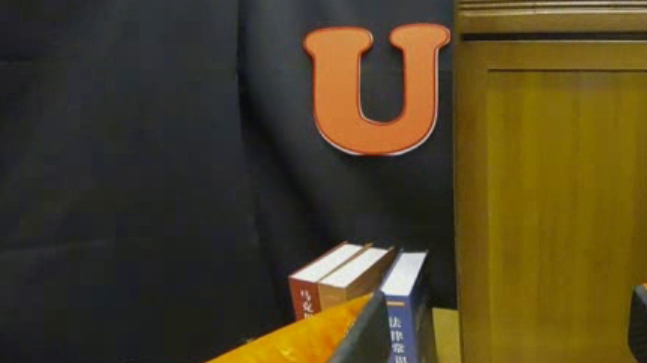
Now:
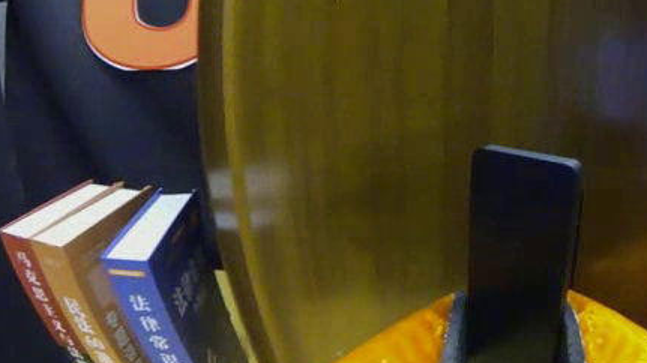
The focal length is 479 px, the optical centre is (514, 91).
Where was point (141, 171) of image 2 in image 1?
[373, 234]
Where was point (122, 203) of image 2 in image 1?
[378, 257]
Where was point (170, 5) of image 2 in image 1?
[388, 105]
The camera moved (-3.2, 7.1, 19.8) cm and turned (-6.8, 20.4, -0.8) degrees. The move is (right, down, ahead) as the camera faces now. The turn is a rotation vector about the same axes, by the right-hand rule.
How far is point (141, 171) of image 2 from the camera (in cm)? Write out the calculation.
Same point in image 1: (373, 234)
Lens distortion: too large to triangulate
Estimated depth: about 59.7 cm
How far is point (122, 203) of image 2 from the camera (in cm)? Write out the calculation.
Same point in image 1: (378, 257)
Lens distortion: too large to triangulate
Estimated depth: about 30.5 cm
